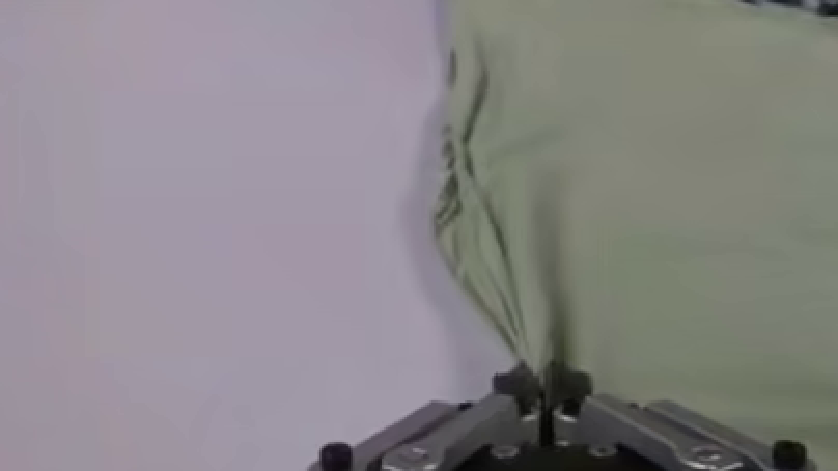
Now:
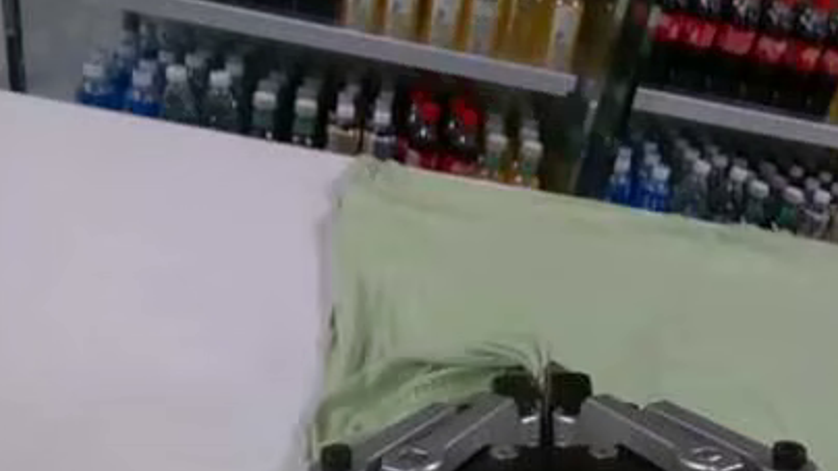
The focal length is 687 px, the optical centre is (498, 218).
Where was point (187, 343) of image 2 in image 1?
[327, 72]
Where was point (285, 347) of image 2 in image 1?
[408, 82]
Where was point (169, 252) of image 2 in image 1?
[304, 6]
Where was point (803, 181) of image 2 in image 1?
out of view
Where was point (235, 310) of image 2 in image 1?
[364, 52]
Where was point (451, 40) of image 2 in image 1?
out of view
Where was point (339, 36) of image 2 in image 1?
out of view
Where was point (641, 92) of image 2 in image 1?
out of view
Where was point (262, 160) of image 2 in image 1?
out of view
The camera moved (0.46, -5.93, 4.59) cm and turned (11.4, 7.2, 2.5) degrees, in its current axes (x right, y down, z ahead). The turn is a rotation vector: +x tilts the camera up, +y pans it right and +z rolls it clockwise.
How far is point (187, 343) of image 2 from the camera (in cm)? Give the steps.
Same point in image 1: (327, 72)
Lens distortion: small
Without the rotation = (327, 72) rotated by (-11.4, -7.2, -2.5) degrees = (233, 218)
Parallax in y = 218 − 343 = -125 px
Pixels from centre = 218 − 218 = 0 px
Depth = (focal length × move down − pixels from centre × move ahead) ÷ parallax = (687 × (-5.93) − 0 × 4.59) ÷ (-125) = (-4073.91 − 0) ÷ (-125) = -4073.91 ÷ (-125) = 32.6 cm
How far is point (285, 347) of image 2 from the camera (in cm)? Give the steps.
Same point in image 1: (408, 82)
Lens distortion: small
Without the rotation = (408, 82) rotated by (-11.4, -7.2, -2.5) degrees = (318, 225)
Parallax in y = 225 − 347 = -122 px
Pixels from centre = 225 − 218 = 7 px
Depth = (focal length × move down − pixels from centre × move ahead) ÷ parallax = (687 × (-5.93) − 7 × 4.59) ÷ (-122) = (-4073.91 − 32.13) ÷ (-122) = -4106.04 ÷ (-122) = 33.7 cm
